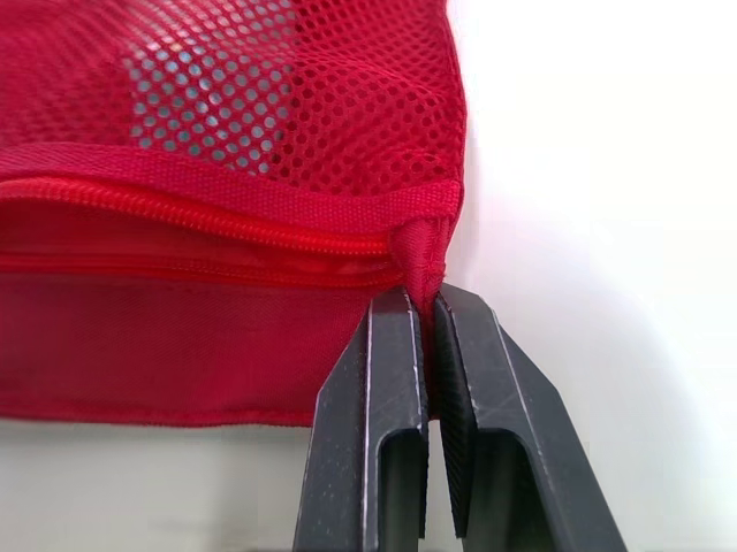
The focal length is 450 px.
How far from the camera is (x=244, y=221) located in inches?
3.76

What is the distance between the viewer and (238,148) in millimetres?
108

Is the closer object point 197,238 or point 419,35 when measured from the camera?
point 197,238

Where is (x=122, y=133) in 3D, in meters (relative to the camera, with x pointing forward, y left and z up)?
(0.107, 0.060, 0.034)

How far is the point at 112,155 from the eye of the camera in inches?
3.64

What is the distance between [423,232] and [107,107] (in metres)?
0.085

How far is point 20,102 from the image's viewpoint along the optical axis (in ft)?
0.373

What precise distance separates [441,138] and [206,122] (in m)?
0.058

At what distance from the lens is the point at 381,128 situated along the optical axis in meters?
0.111

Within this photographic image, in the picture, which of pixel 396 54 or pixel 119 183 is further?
pixel 396 54

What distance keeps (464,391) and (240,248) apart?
61 millimetres

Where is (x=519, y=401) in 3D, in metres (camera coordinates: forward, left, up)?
(0.061, -0.020, -0.017)

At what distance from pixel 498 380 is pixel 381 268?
0.044m

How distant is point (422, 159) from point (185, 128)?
0.058m

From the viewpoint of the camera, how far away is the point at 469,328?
7.1 cm

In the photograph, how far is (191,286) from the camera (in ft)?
0.338

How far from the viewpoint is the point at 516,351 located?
6.8 centimetres

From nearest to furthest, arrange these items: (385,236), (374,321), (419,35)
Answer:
1. (374,321)
2. (385,236)
3. (419,35)

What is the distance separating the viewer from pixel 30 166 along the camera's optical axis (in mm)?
89

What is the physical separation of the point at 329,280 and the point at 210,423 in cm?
4.1

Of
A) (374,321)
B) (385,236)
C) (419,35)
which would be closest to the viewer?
(374,321)

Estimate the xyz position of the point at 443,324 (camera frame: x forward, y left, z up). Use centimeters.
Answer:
(7.4, -1.2, -0.8)

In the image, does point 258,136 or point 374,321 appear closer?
point 374,321
